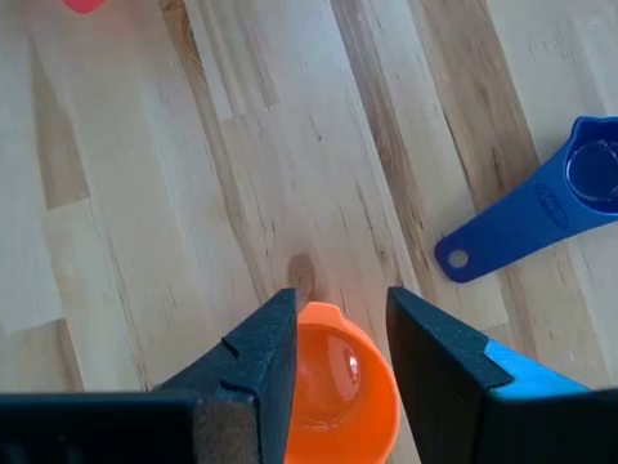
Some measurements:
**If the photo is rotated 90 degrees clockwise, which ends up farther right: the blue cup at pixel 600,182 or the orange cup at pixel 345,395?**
the blue cup

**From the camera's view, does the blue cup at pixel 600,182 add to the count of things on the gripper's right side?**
yes

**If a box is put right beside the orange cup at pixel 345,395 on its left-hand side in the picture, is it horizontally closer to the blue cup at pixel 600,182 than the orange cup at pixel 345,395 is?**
no

